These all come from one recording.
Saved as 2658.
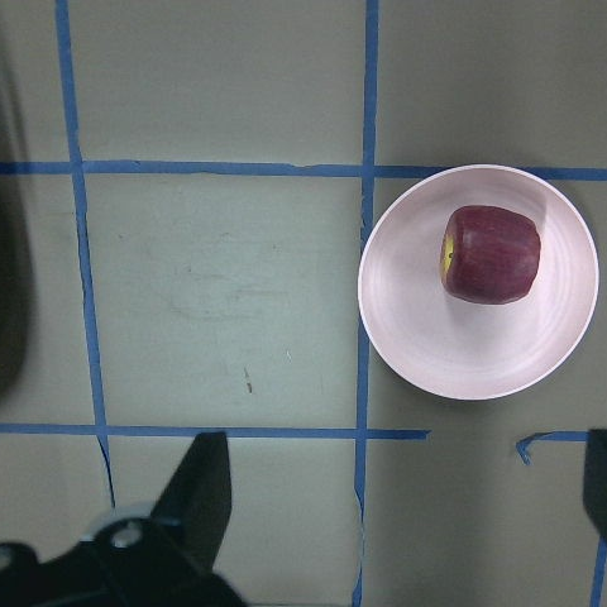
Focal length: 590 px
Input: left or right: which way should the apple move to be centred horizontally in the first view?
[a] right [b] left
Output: [b]
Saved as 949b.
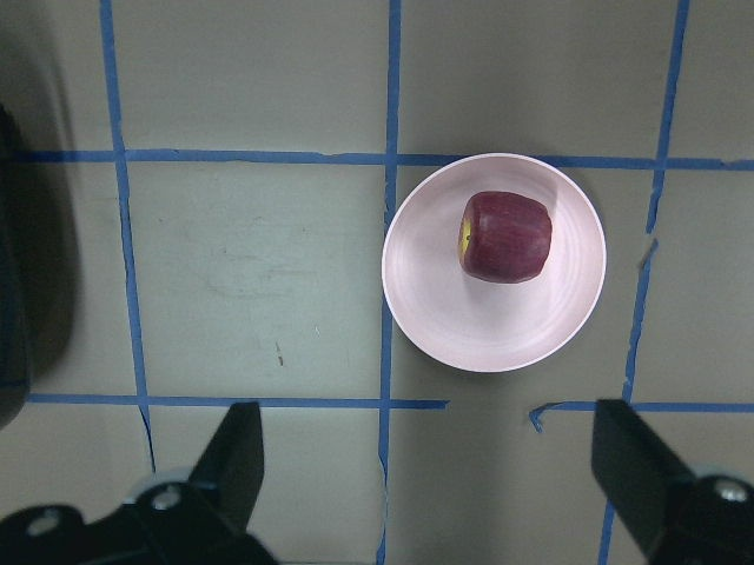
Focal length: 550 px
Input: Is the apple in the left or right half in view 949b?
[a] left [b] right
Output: [b]
